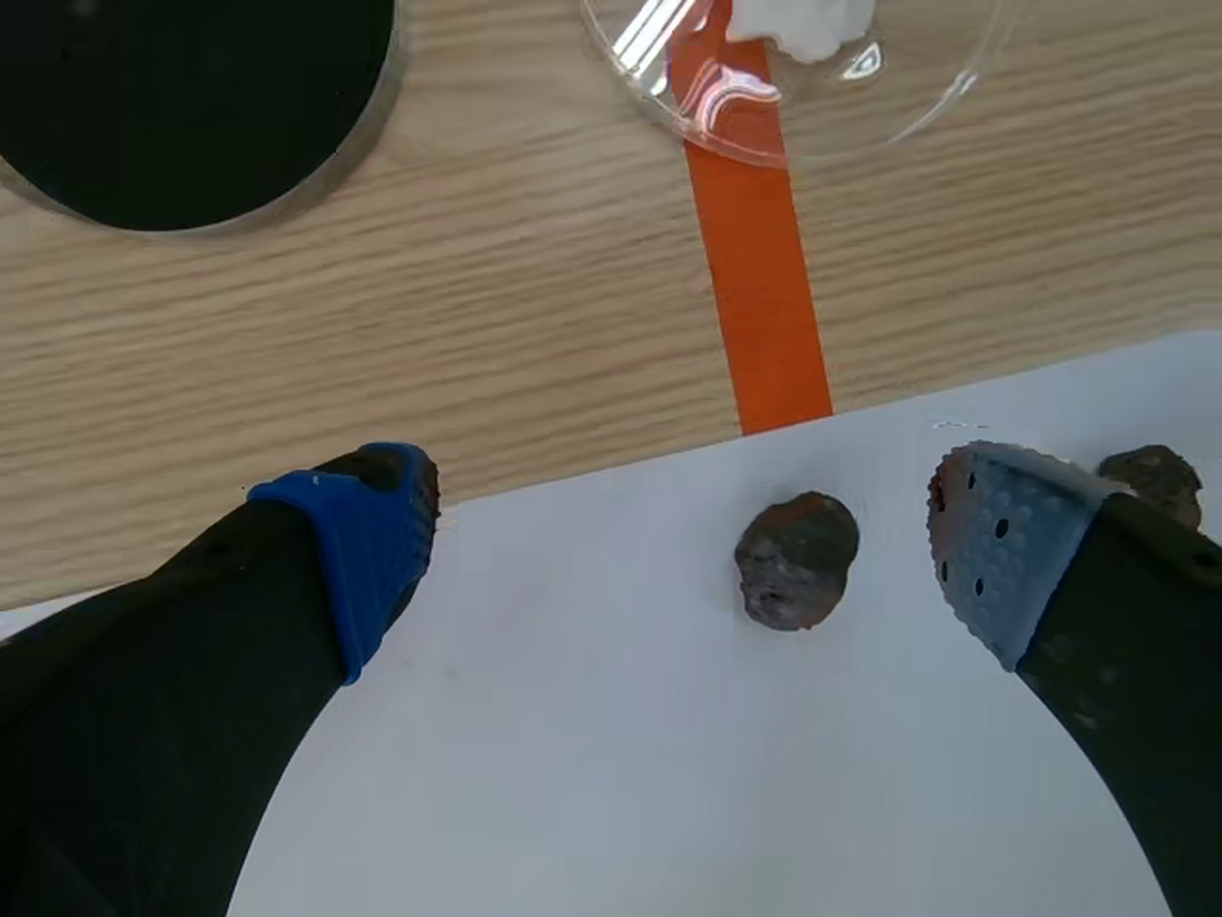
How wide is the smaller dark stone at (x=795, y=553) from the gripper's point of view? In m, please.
0.023
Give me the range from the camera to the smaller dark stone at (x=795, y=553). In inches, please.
5.9
